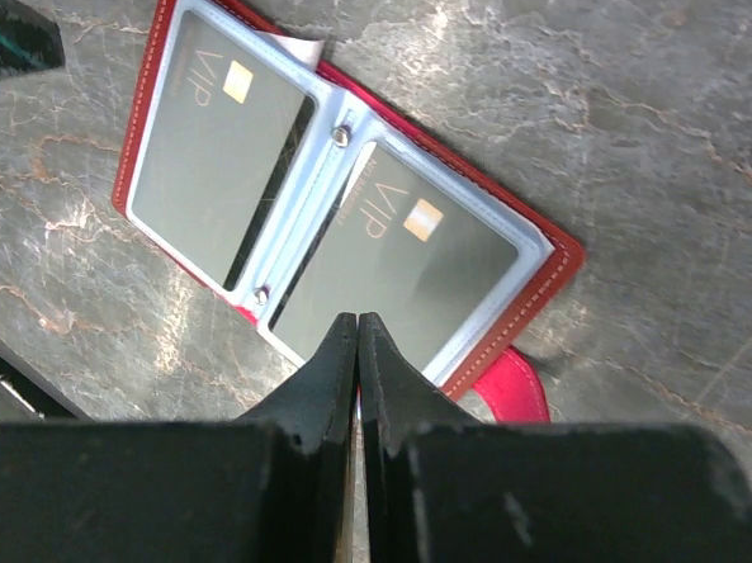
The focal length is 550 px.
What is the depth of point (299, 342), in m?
0.200
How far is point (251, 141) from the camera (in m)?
0.177
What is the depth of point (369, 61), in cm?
16.0
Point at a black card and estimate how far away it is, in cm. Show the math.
Position in the image: (408, 261)
Edges: (320, 236), (452, 334)
Span in the image = √((452 - 320)² + (334 - 236)²) = 164 px
Actual span ≈ 5.2 cm
Depth = focal length × actual span / span in the image = 550 × 5.2 / 164 = 17.4 cm
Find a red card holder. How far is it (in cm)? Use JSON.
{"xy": [510, 386], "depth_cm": 17.2}
